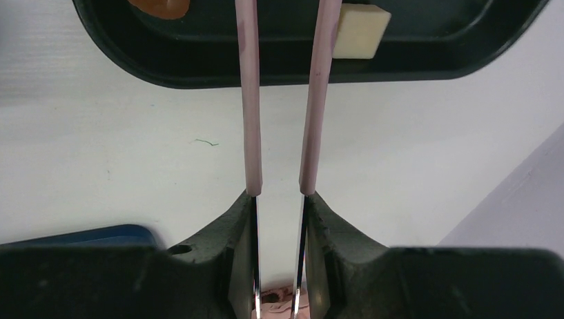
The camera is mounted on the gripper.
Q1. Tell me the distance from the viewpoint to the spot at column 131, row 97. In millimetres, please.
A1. About 172 mm.

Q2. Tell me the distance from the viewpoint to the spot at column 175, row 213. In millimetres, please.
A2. About 269 mm.

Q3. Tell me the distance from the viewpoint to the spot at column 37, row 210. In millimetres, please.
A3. About 221 mm.

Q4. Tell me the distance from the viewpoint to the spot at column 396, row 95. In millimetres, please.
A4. About 231 mm.

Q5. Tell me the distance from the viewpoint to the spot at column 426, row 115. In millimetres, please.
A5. About 260 mm.

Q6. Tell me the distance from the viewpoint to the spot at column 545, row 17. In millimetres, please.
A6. About 210 mm.

